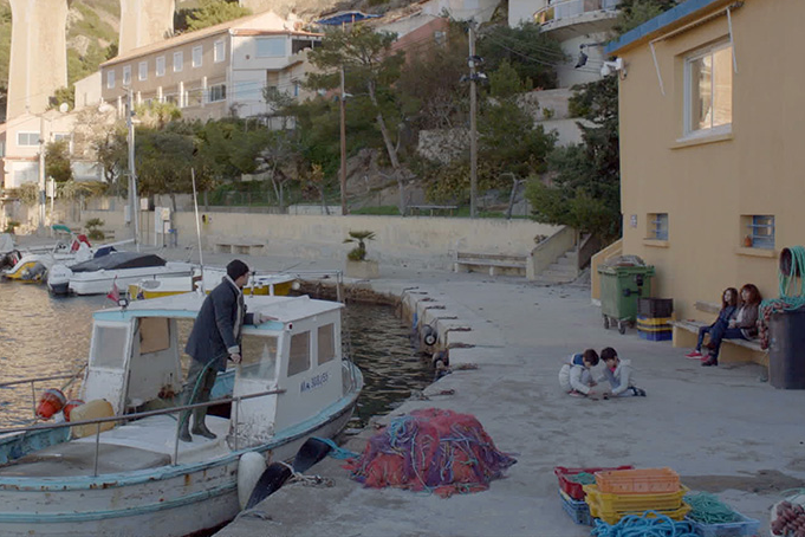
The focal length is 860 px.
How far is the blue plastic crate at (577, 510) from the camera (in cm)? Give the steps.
Endpoints: (561, 491), (590, 525)
Physical size ≈ 31.5 cm
Apparent size = √((590 - 561)² + (525 - 491)²) = 45 px
Distance = focal length · physical size / apparent size = 860 · 31.5 / 45 = 602.0 cm
